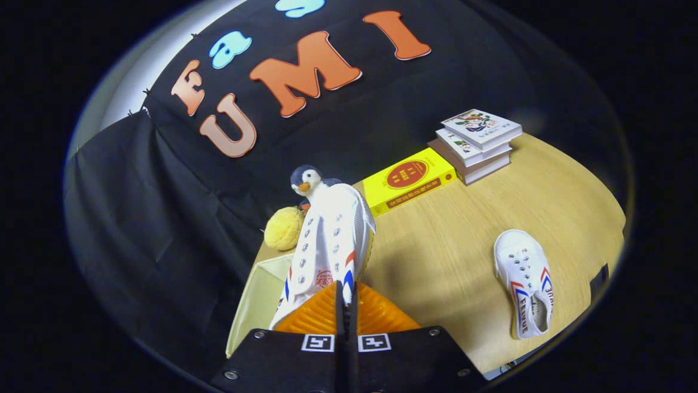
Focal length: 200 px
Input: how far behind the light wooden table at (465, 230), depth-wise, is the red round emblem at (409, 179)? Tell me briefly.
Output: Approximately 18.8 centimetres.
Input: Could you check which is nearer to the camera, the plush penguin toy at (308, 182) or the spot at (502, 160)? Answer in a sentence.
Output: The spot at (502, 160) is closer to the camera.
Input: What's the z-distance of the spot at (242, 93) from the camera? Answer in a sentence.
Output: It's about 62.5 centimetres away.
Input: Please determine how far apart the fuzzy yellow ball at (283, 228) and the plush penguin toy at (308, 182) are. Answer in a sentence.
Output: I get 18.5 centimetres.
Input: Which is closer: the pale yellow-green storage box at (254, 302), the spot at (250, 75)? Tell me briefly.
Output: Looks like the pale yellow-green storage box at (254, 302).
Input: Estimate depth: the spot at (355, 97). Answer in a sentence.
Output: It's about 64.6 centimetres away.
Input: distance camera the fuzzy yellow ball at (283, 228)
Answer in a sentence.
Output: It's about 59.1 centimetres away.
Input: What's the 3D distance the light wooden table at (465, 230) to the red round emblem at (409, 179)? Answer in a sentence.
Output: I get 24.0 centimetres.
